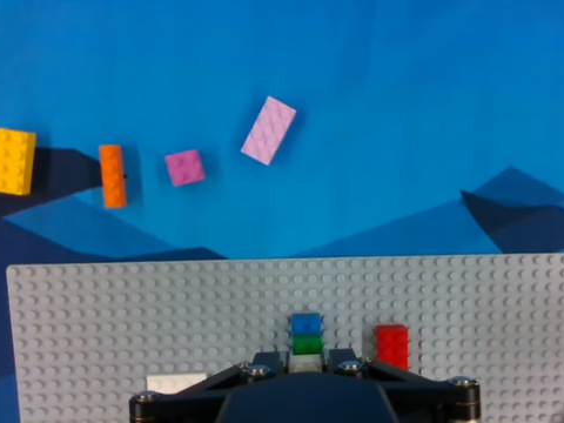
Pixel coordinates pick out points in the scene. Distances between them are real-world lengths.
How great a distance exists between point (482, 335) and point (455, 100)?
0.441ft

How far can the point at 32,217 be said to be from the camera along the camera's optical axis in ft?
0.957

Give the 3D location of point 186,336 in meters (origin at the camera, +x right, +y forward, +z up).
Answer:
(-0.053, 0.298, -0.070)

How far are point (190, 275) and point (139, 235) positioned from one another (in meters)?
0.035

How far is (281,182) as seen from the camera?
290 mm

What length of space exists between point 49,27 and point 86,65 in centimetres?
2.5

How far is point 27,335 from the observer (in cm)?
29.9

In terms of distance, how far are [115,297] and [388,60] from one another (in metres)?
0.196

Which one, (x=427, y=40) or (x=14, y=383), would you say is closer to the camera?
(x=427, y=40)

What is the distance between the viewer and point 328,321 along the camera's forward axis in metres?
0.297

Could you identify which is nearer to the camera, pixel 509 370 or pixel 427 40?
pixel 427 40

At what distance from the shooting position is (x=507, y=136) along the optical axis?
28.7cm

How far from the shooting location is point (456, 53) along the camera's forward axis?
0.924 ft

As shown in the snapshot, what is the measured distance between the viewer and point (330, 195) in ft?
0.954

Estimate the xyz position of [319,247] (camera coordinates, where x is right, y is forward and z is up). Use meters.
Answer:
(0.021, 0.294, -0.020)

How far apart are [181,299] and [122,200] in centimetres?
6.2

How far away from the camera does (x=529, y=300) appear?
298 millimetres

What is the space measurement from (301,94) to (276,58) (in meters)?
0.023

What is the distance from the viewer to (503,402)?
0.305m

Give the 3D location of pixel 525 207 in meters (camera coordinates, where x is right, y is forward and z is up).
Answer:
(0.137, 0.292, 0.002)
